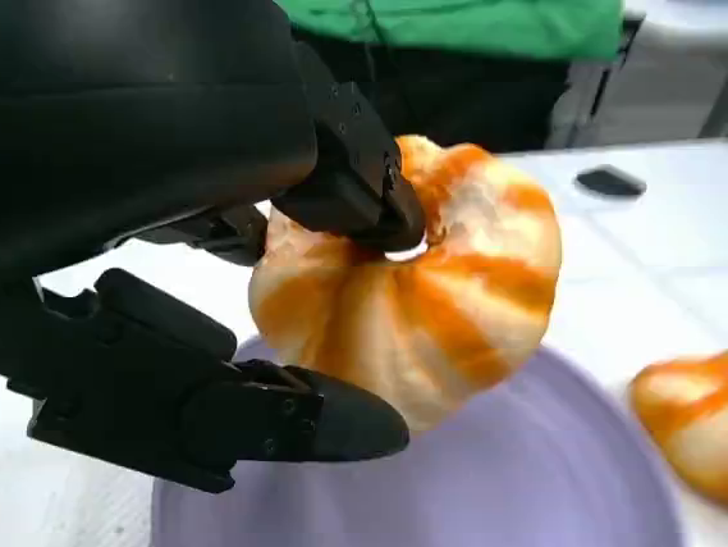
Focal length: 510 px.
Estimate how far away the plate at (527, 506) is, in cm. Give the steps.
Actual span ≈ 19.5 cm
Opposite edges: (158, 482), (664, 482)
Span in pixels = 664 − 158 = 506 px
Distance = focal length × actual span / span in pixels = 510 × 19.5 / 506 = 19.7 cm
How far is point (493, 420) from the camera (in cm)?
24.1
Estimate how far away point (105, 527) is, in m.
0.207
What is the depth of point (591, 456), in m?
0.216
